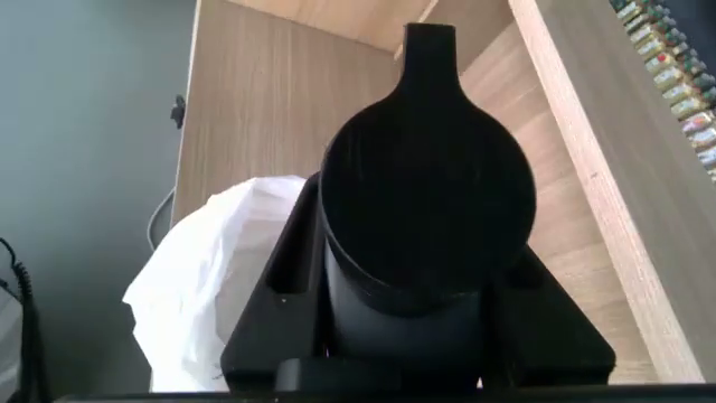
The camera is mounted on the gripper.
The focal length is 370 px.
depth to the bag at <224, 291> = 273 millimetres
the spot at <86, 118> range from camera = 1011 millimetres
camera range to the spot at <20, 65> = 1007 millimetres
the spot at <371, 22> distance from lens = 587 millimetres
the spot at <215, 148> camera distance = 412 millimetres
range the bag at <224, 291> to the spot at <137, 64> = 1155 millimetres
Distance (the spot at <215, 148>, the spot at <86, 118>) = 860 millimetres
